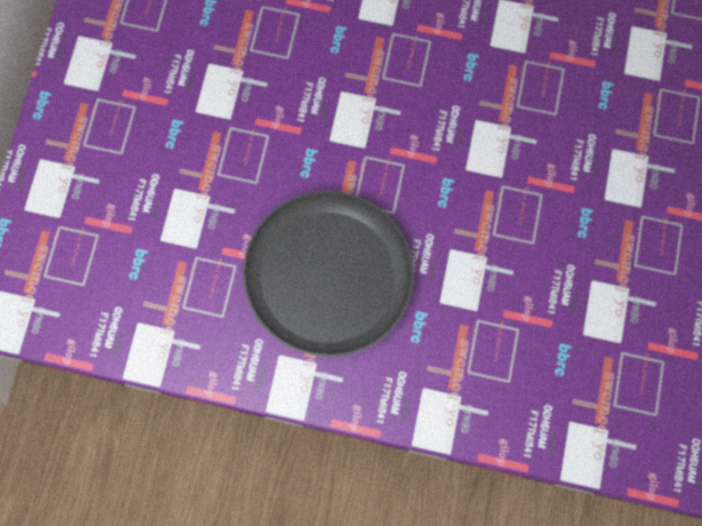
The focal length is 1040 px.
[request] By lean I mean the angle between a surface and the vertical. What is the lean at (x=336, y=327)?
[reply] 90°
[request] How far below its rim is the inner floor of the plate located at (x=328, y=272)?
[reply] 19 mm
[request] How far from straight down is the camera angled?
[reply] 15°
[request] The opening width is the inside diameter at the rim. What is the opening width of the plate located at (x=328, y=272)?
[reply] 177 mm
